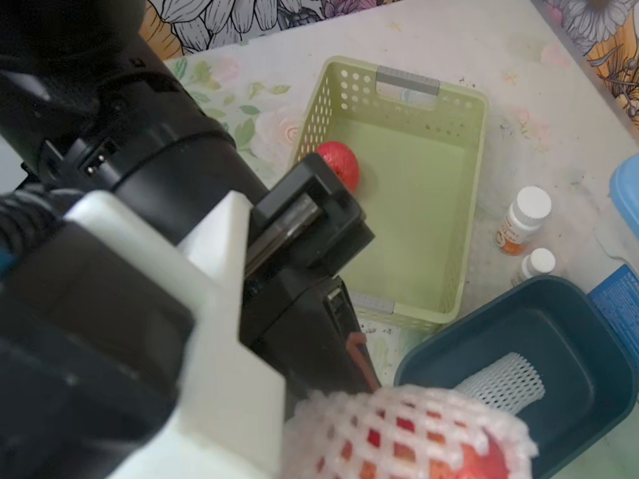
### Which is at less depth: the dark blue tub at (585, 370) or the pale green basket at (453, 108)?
The closer one is the dark blue tub.

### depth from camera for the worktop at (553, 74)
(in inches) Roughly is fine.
26 in from the camera.

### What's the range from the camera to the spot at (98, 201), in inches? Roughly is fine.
Roughly 3 in.

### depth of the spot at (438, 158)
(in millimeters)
That's 588 mm.

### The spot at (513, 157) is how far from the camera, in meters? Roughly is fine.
0.59 m from the camera.

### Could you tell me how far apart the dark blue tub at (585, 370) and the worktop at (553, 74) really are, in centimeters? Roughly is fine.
Looks like 45 cm.

